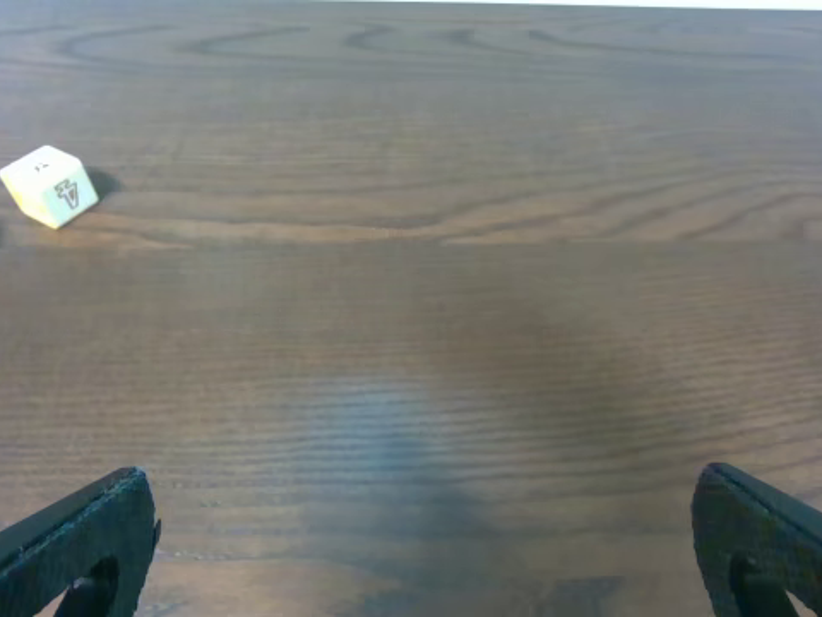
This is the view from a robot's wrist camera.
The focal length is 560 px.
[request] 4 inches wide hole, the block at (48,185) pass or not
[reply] Yep.
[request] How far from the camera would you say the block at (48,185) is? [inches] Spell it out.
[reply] Twelve inches.
